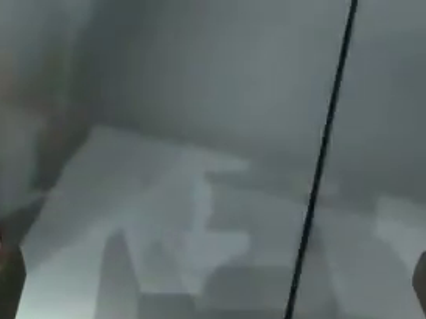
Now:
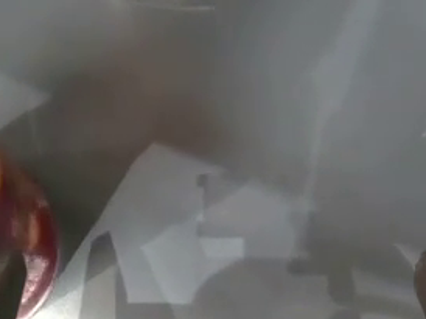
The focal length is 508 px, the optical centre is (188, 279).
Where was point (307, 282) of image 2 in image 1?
[88, 201]
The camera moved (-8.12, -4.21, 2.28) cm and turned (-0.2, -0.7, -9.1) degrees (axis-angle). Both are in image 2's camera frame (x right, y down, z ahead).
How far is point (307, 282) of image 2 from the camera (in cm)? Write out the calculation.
Same point in image 1: (88, 201)
Lens distortion: small
With the camera's turn undone = (88, 201) rotated by (0.2, 0.7, 9.1) degrees = (108, 185)
Disparity in x = 108 − 307 = -199 px
Pixels from centre = 108 − 188 = -80 px
Depth = (focal length × move right − pixels from centre × move ahead) ÷ disparity = (508 × (-8.12) − (-80) × 2.28) ÷ (-199) = (-4124.96 − (-182.4)) ÷ (-199) = -3942.56 ÷ (-199) = 19.8 cm
